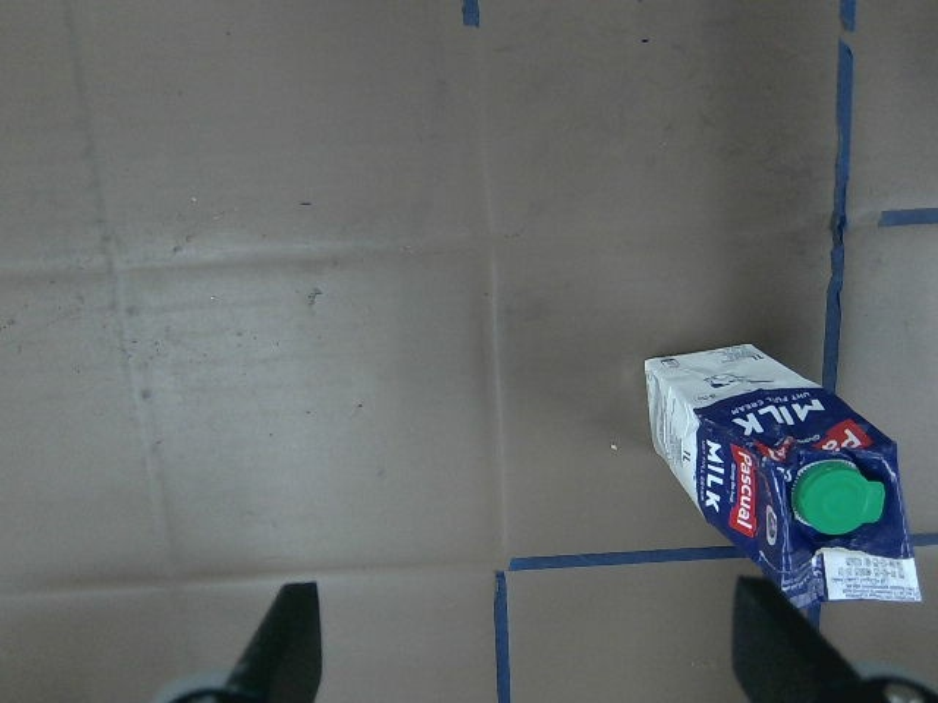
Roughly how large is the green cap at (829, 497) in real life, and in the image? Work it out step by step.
Real size ≈ 3.8 cm
Opposite edges: (793, 497), (884, 497)
Size in pixels = 884 - 793 = 91 px
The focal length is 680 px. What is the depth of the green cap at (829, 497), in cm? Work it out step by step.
Distance from the camera = focal length × real size / size in pixels = 680 × 3.8 / 91 = 28.4 cm
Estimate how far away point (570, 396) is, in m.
0.47
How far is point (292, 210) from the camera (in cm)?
44.3
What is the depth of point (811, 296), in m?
0.46
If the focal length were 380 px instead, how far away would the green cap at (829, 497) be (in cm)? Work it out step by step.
Distance from the camera = focal length × real size / size in pixels = 380 × 3.8 / 91 = 15.9 cm
